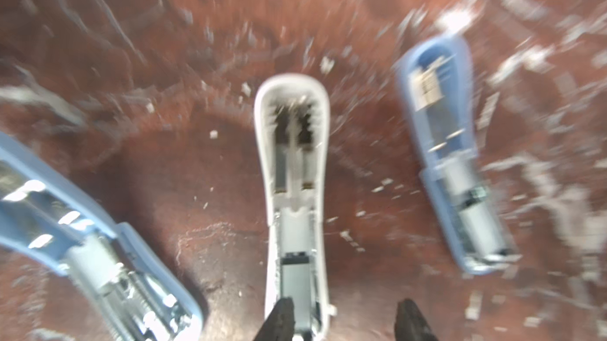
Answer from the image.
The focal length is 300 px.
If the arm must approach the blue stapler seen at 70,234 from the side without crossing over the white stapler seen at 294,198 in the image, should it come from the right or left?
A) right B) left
B
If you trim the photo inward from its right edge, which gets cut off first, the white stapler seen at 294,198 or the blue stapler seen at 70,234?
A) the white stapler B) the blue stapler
A
